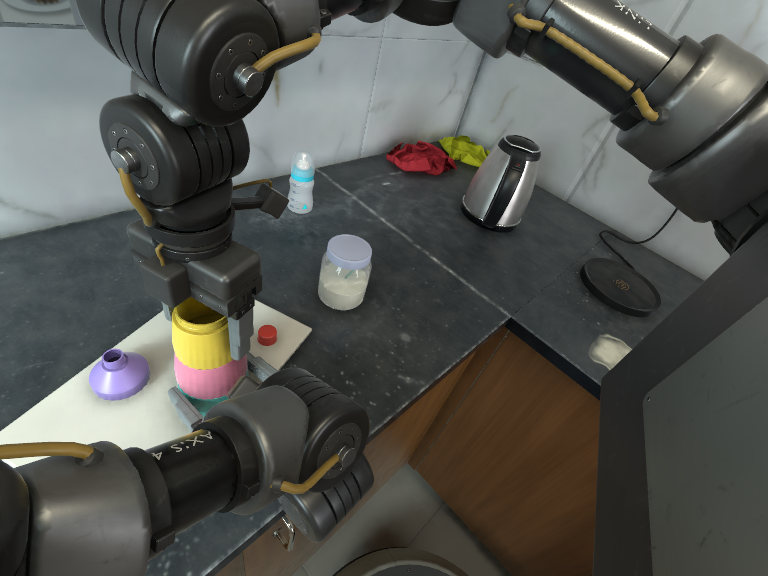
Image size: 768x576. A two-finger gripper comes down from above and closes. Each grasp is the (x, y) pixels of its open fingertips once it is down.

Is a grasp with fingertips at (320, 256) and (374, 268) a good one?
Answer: Yes

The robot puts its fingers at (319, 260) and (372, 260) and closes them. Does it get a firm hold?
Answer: Yes

